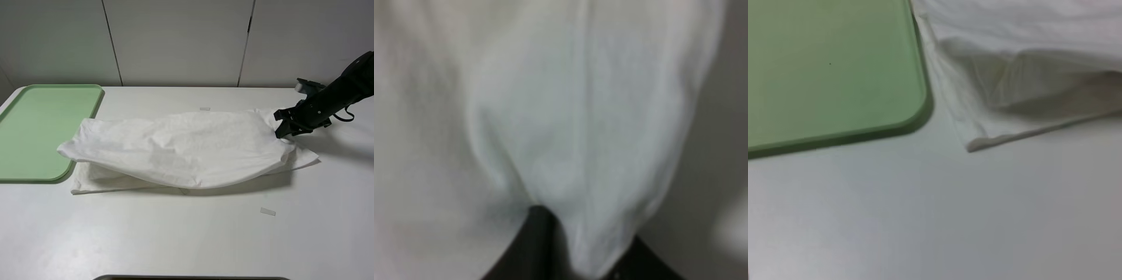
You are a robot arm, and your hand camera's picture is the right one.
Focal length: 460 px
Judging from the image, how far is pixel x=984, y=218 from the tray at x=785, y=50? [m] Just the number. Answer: 0.250
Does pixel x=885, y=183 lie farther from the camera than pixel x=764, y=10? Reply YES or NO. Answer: NO
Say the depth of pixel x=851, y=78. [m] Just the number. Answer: 0.430
